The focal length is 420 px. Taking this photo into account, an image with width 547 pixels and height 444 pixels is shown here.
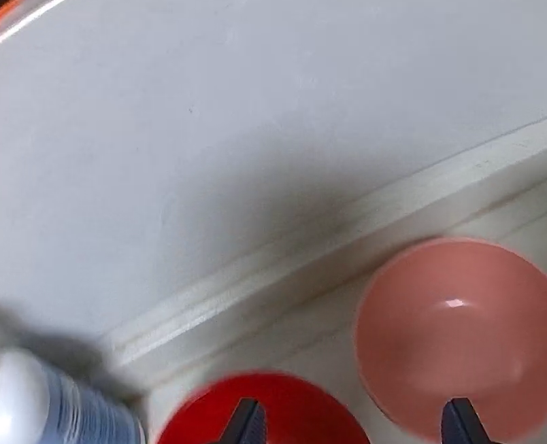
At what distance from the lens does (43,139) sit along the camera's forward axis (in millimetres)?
168

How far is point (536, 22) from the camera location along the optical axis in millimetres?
215

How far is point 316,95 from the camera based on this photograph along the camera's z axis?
212mm

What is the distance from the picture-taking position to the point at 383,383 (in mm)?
210

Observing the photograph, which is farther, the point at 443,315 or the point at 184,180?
the point at 443,315

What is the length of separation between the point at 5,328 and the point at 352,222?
0.24m

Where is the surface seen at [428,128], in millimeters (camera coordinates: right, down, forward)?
(98, -64, 256)

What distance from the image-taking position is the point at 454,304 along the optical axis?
25.1cm

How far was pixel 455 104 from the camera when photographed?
0.816 ft

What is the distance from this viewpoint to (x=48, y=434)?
18.1cm

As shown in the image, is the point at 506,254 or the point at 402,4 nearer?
the point at 402,4

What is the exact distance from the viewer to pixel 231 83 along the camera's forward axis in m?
0.19

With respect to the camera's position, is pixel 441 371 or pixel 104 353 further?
pixel 104 353

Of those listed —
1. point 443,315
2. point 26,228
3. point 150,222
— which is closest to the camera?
point 26,228

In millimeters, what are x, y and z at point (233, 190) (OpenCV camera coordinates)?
(-23, -18, 235)

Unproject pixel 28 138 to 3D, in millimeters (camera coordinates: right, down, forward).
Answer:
(-111, -42, 163)

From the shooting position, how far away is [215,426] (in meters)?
0.22

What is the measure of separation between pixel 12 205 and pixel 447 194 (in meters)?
0.28

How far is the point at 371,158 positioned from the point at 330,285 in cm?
9.8

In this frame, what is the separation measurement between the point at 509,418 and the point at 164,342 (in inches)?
8.99

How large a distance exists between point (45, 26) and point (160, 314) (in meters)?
0.20

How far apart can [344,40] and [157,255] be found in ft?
0.52

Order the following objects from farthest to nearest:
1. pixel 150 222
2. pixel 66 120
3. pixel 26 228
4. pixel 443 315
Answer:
pixel 443 315 → pixel 150 222 → pixel 26 228 → pixel 66 120
